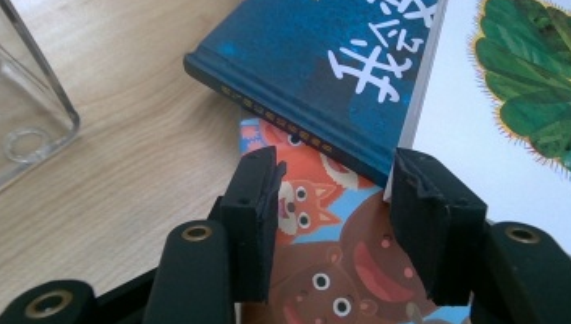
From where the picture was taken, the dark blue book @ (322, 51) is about 14.5 cm away.
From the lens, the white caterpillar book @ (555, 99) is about 13.1 cm away.
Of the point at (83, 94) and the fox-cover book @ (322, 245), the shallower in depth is the fox-cover book @ (322, 245).
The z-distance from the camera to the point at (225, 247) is 6.7 cm.
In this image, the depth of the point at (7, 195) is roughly 12.9 cm.
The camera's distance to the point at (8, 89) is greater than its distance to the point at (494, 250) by 8.4 cm.
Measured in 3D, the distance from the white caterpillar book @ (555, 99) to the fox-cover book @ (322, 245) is 10.7 cm.
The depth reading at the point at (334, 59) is 14.4 cm.
